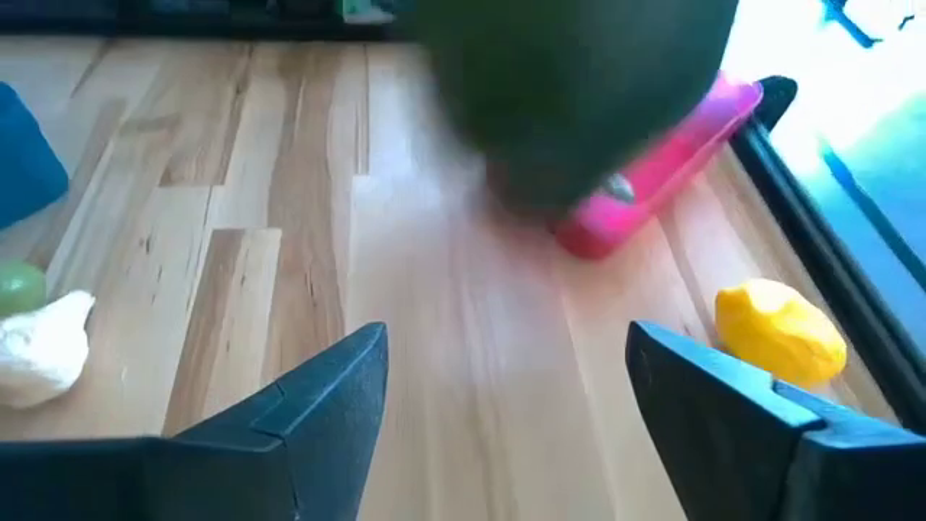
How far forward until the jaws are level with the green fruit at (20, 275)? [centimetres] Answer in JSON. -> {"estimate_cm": 12.6}
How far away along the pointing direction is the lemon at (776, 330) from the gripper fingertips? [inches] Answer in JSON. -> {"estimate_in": 5.0}
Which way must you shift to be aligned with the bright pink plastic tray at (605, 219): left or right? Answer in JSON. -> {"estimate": "right"}
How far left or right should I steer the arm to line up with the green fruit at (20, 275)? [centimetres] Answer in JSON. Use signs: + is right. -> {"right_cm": -24.4}
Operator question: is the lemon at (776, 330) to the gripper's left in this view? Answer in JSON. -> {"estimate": false}
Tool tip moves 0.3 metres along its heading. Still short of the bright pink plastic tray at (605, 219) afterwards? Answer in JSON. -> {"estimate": false}
